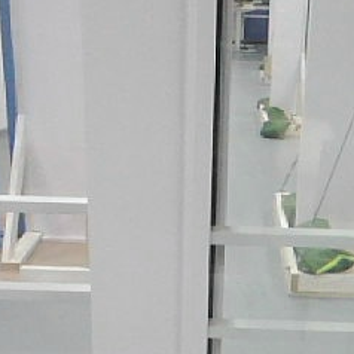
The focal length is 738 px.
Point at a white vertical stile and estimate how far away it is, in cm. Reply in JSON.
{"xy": [143, 226], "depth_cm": 46.6}
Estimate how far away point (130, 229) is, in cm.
46.6
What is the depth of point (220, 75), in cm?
45.5
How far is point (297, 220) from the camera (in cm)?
49.4
